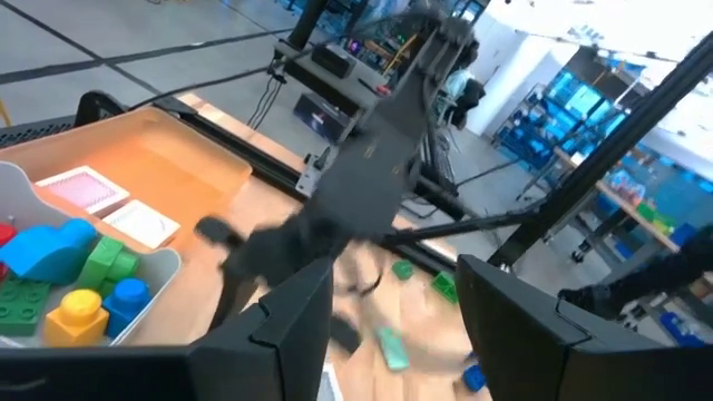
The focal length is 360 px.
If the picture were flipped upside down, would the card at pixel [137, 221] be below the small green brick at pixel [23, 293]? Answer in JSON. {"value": "yes"}
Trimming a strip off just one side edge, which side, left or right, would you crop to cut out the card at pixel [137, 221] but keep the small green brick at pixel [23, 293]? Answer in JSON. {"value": "right"}
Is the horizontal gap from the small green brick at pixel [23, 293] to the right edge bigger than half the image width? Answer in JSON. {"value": "yes"}
